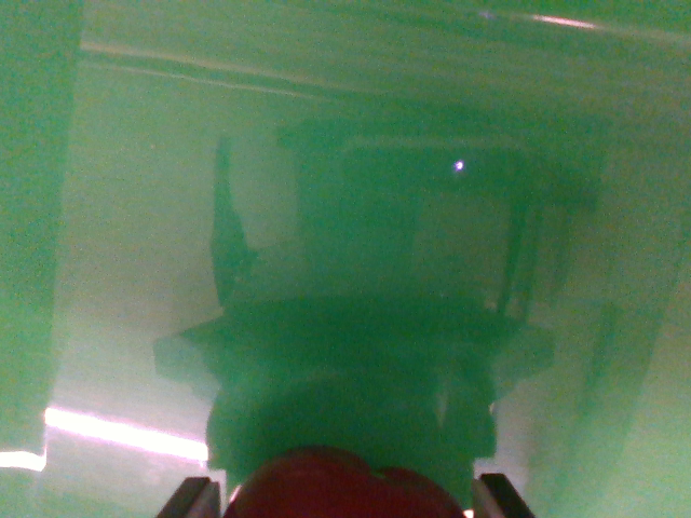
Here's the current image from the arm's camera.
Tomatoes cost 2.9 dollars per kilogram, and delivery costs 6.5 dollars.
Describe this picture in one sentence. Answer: A dark red rounded object sits between two dark gripper tips at the bottom edge, in front of a shiny green surface that shows dark reflections and bright streaks of light.
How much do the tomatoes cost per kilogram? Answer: The tomatoes cost 2.9 dollars per kilogram.
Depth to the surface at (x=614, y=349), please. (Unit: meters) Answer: 0.163 m
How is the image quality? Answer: The image is grainy and somewhat blurry.
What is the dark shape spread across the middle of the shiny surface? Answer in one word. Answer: Reflection
